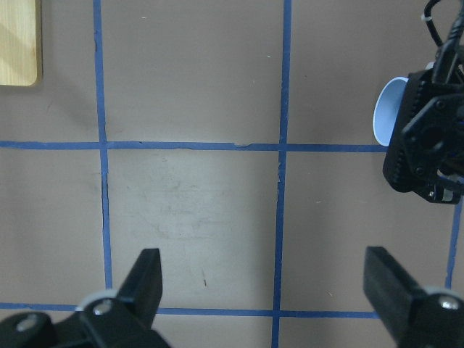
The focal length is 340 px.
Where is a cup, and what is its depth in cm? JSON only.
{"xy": [388, 101], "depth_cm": 42.0}
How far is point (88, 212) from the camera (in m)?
0.47
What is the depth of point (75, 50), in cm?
43.3
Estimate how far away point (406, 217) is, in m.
0.46
